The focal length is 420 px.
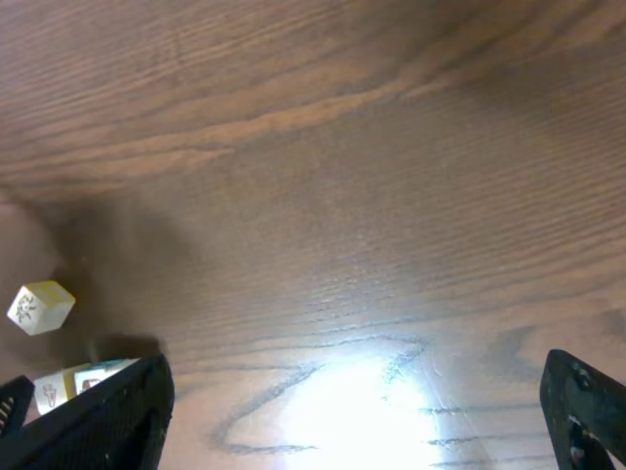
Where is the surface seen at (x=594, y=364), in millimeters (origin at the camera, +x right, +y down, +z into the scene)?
(192, 89, 271)

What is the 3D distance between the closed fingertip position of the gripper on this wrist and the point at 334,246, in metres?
0.229

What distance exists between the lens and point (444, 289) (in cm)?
29.9

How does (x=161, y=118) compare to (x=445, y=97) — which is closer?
(x=445, y=97)

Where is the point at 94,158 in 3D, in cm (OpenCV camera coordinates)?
(-18.8, -6.6, 38.2)

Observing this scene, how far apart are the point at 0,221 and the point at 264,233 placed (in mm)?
258

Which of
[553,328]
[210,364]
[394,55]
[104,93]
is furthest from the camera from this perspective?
[104,93]

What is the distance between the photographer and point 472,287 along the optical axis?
0.964 ft

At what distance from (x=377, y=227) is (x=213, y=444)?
22.2cm

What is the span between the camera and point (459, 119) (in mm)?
296

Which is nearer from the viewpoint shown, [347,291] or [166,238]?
[347,291]

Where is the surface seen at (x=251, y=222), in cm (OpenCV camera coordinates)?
(-4.8, -1.0, 34.1)

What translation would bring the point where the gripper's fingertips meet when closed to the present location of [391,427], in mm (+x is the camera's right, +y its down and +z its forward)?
(51, 109, 216)

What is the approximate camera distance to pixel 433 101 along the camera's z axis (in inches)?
11.84

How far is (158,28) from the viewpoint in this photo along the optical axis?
0.364 m

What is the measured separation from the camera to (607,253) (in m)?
0.269

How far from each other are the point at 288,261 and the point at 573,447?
264 mm

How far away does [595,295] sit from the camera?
27.1 cm

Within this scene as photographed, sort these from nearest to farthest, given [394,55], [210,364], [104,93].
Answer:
[394,55] → [210,364] → [104,93]

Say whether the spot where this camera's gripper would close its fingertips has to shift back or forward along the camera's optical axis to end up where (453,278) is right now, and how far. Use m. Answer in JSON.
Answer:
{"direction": "forward", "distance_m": 0.203}

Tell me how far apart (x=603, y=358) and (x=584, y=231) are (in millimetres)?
87

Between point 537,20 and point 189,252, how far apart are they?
31.4 cm

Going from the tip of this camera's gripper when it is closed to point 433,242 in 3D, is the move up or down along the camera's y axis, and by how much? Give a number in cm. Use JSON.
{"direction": "up", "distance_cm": 2.9}

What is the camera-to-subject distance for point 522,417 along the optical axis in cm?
28.5

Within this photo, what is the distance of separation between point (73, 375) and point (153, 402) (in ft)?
1.047

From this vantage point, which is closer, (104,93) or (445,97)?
(445,97)

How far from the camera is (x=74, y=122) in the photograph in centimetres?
38.8
